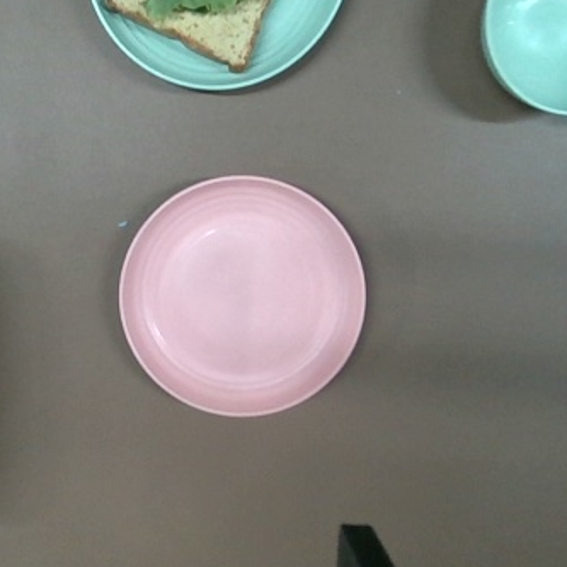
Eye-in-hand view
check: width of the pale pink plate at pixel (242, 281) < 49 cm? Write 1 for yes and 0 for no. 1
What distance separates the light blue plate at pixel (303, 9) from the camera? approximately 50.0 cm
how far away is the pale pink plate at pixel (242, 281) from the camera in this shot approximately 55.6 cm
